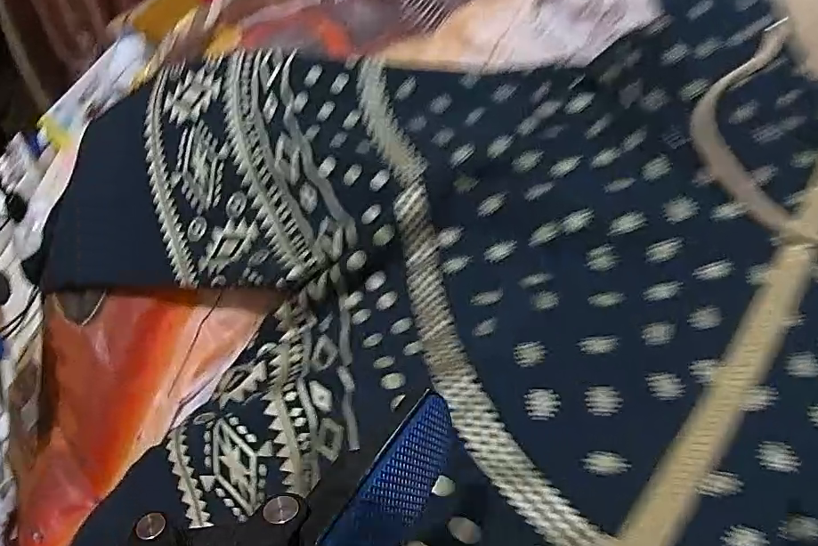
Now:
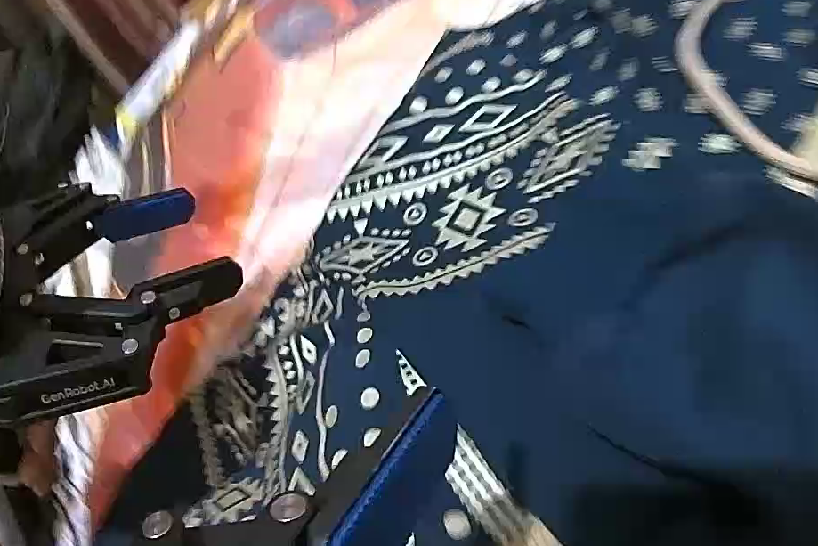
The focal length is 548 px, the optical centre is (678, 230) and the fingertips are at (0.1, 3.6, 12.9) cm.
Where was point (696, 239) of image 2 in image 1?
[718, 292]
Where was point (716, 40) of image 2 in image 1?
[723, 122]
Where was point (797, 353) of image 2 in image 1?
[817, 384]
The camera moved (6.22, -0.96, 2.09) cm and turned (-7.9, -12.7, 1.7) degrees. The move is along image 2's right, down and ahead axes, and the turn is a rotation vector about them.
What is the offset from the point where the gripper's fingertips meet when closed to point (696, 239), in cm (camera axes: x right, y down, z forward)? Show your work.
In image 1: (718, 292)
Lens distortion: small
With the camera's turn undone = (718, 292) rotated by (7.9, 12.7, -1.7) degrees = (845, 214)
Shift in x = 845 − 696 = 149 px
Pixels from centre = 845 − 678 = 167 px
Depth = (focal length × move right − pixels from centre × move ahead) / shift = (548 × 6.22 − 167 × 2.09) / 149 = (3408.56 − 349.03) / 149 = 3059.53 / 149 = 20.5 cm
Right of the camera = (x − centre x) × depth / focal length = (696 − 678) × 20.5 / 548 = 0.7 cm
Down from the camera = (y − centre y) × depth / focal length = (239 − 230) × 20.5 / 548 = 0.3 cm
Offset = (right, down, depth) − fingertips = (0.7, 0.3, 20.5) − (0.1, 3.6, 12.9) = (0.6, -3.3, 7.6) cm
Between the fingers? no
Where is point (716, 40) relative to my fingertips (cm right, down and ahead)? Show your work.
In image 1: (723, 122)
Lens distortion: small
With the camera's turn undone = (723, 122) rotated by (7.9, 12.7, -1.7) degrees = (849, 30)
Shift in x = 849 − 716 = 133 px
Pixels from centre = 849 − 678 = 171 px
Depth = (focal length × move right − pixels from centre × move ahead) / shift = (548 × 6.22 − 171 × 2.09) / 133 = (3408.56 − 357.39) / 133 = 3051.17 / 133 = 22.9 cm
Right of the camera ≈ 1.6 cm
Down from the camera ≈ -8.3 cm
Offset = (right, down, depth) − fingertips = (1.6, -8.3, 22.9) − (0.1, 3.6, 12.9) = (1.5, -11.9, 10.0) cm
Between the fingers? no
